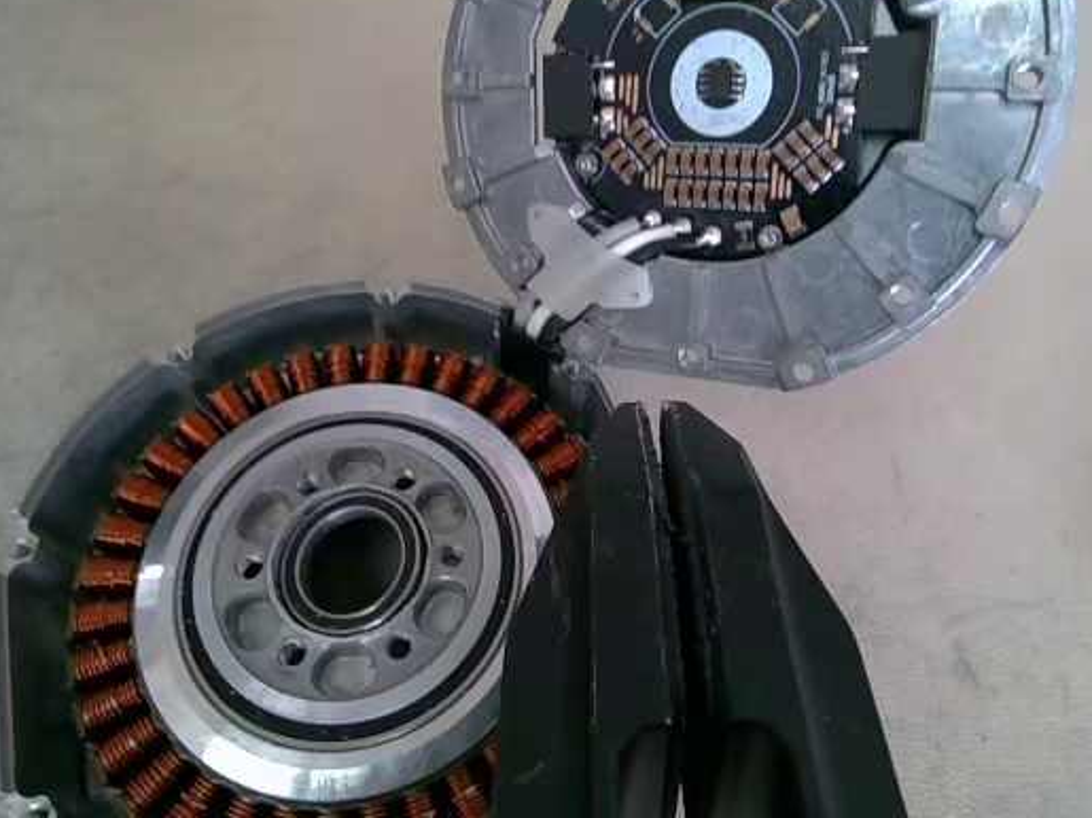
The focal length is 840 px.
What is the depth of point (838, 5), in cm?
10.8
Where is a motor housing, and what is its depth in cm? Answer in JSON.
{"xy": [253, 552], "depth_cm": 11.2}
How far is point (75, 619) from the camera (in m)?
0.107
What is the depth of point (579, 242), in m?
0.119
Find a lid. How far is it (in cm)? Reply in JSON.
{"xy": [760, 87], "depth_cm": 11.2}
